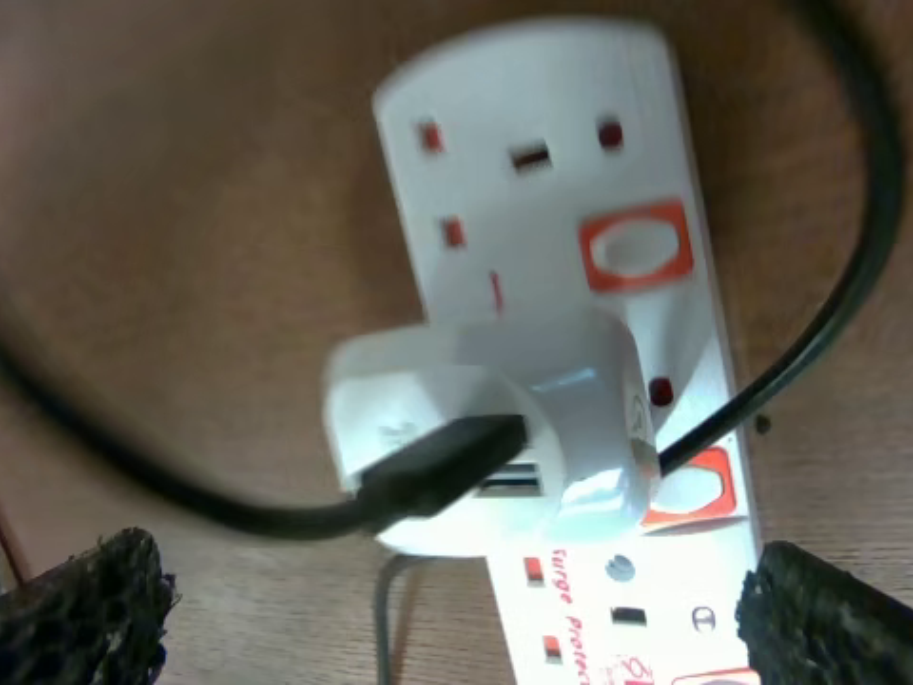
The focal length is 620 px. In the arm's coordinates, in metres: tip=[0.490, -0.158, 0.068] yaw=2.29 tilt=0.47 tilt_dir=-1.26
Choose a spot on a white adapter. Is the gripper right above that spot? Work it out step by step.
White adapter: at (546, 368)
Where the gripper would land: (511, 504)
Error right in the picture ≈ 0.005 m
Error up in the picture ≈ 0.027 m
Picture right, in the arm's axes = (cos(yaw), sin(yaw)) = (cos(2.29), sin(2.29)) = (-0.659, 0.752)
Picture up, in the arm's axes = (-sin(yaw), cos(yaw)) = (-0.752, -0.659)
Move = error right · picture right + error up · picture up = 0.005 · (-0.659, 0.752) + 0.027 · (-0.752, -0.659) = (-0.024, -0.014) m
Goal = tip + move = (0.490, -0.158) + (-0.024, -0.014) = (0.466, -0.172) m
Distance to move = √((-0.024)² + (-0.014)²) = 0.028 m
Lined up (within 0.02 m)? 0.028 ≥ 0.02, so no
